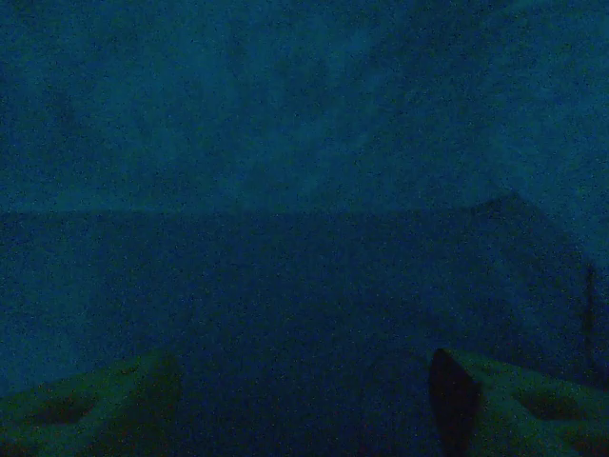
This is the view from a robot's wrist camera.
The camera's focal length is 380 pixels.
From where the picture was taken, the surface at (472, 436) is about 2.9 inches away.
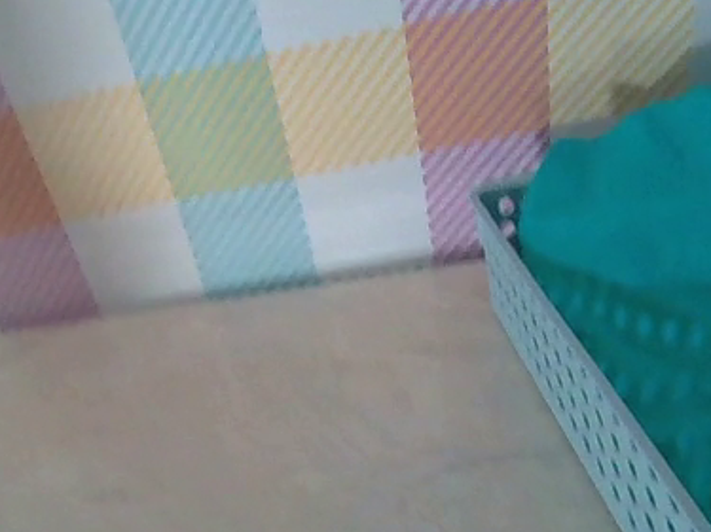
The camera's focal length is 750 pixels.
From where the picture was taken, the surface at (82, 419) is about 18.1 inches away.
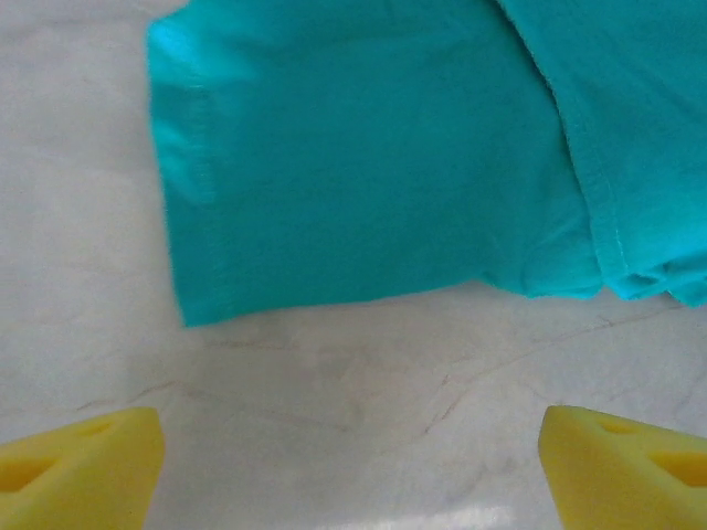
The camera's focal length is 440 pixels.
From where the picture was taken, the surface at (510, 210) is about 5.2 inches away.
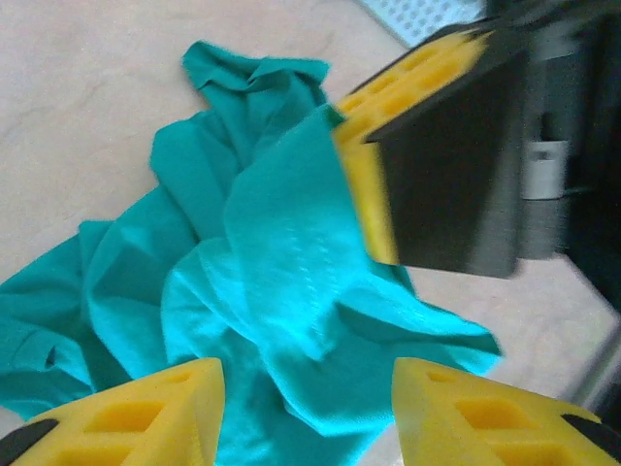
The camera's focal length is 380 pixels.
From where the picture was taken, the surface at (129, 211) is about 9.8 inches away.
